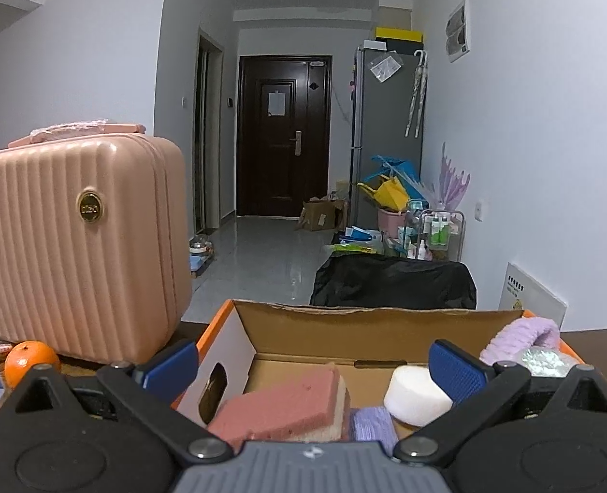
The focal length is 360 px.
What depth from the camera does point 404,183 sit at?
2.385 m

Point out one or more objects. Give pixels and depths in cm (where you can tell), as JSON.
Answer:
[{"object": "box", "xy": [365, 322], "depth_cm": 36.3}, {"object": "orange", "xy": [29, 359]}, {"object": "pink sponge", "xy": [283, 407], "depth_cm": 22.0}, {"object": "small purple cloth", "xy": [372, 424], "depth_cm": 24.0}, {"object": "pink case", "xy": [70, 250], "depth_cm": 28.8}, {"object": "white round sponge", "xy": [416, 395], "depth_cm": 27.0}]

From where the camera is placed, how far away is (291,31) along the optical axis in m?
4.017

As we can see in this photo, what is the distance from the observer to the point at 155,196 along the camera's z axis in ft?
1.046

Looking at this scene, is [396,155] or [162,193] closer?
[162,193]

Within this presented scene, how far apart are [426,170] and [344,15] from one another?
252.0 centimetres

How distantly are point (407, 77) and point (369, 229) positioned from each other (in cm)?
129.4

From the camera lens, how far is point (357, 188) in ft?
9.336

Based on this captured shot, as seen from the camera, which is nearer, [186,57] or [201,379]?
[201,379]

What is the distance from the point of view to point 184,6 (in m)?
2.436

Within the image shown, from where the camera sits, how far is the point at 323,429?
0.191 metres

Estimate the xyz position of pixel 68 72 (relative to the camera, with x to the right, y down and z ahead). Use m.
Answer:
(-1.904, -1.407, 2.214)

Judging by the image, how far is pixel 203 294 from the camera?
2.396 metres

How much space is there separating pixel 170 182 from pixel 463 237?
1753mm

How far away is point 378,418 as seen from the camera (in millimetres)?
259

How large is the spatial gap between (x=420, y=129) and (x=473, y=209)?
124.5 cm

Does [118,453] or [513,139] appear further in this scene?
[513,139]

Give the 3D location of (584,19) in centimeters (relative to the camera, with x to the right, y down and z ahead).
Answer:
(82.0, -68.4, 66.1)
